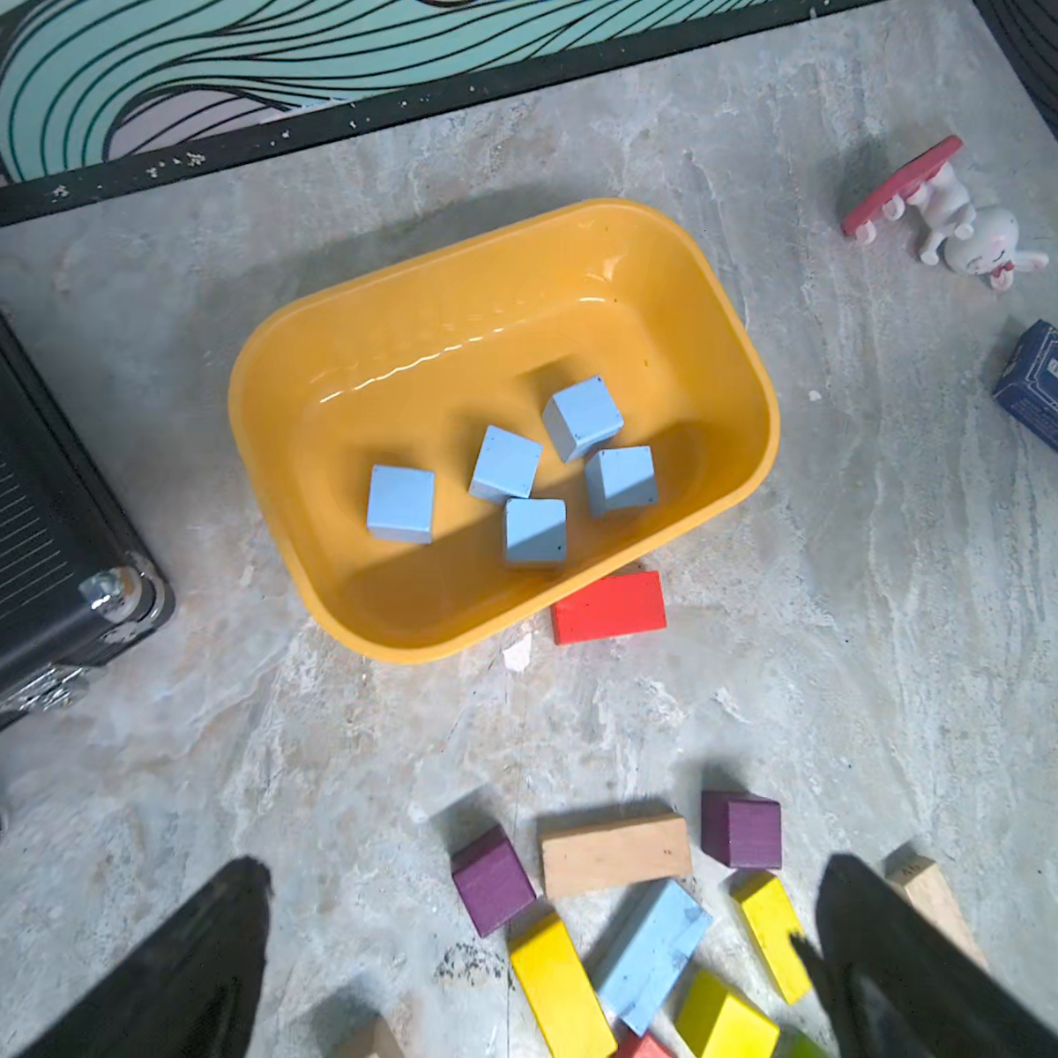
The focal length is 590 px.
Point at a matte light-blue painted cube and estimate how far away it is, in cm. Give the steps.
Position in the image: (637, 975)
Opposite edges: (623, 937), (680, 974)
Apparent span = √((680 - 623)² + (974 - 937)²) = 68 px
True span ≈ 3.3 cm
Distance = focal length · true span / apparent span = 590 · 3.3 / 68 = 28.6 cm
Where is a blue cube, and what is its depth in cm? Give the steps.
Position in the image: (532, 516)
Opposite edges: (535, 499), (535, 564)
Apparent span = 564 - 499 = 65 px
True span ≈ 3.1 cm
Distance = focal length · true span / apparent span = 590 · 3.1 / 65 = 28.1 cm
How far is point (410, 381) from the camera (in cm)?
33.4
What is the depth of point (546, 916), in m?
0.294
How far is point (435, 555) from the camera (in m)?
0.318
